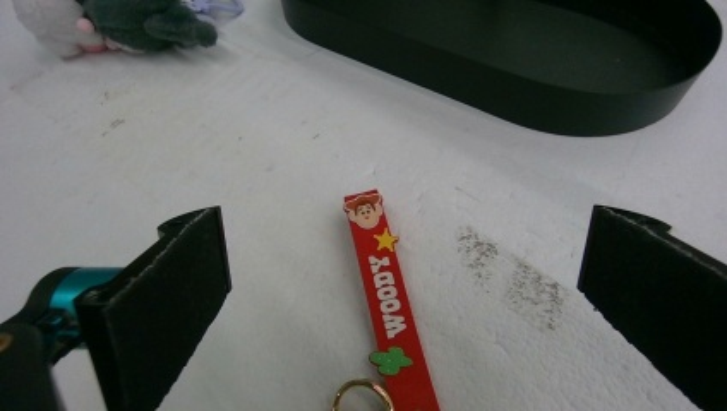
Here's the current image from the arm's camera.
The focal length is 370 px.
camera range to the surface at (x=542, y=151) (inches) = 7.8
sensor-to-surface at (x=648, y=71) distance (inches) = 9.2
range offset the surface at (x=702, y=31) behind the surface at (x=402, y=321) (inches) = 3.0
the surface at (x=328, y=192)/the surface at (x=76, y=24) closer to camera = surface at (x=328, y=192)
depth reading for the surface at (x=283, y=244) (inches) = 6.8
